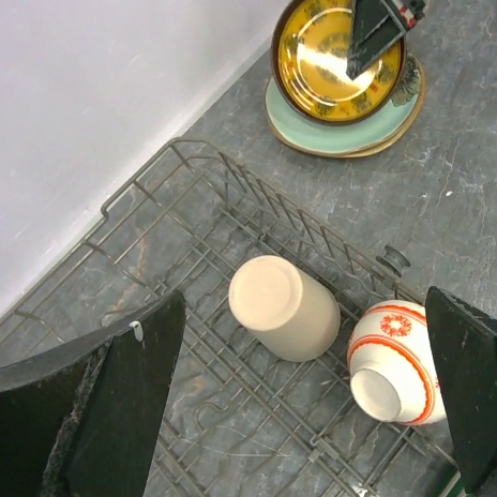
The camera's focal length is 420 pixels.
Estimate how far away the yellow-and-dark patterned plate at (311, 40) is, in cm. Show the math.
Actual size: about 15.4 cm
Opposite edges: (284, 12), (381, 105)
Size in pixels = sqrt((381 - 284)^2 + (105 - 12)^2) = 134 px
Distance from the camera = focal length * actual size / size in pixels = 420 * 15.4 / 134 = 48.3 cm
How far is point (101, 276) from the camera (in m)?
0.528
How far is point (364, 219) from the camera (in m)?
0.489
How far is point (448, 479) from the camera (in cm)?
37.4
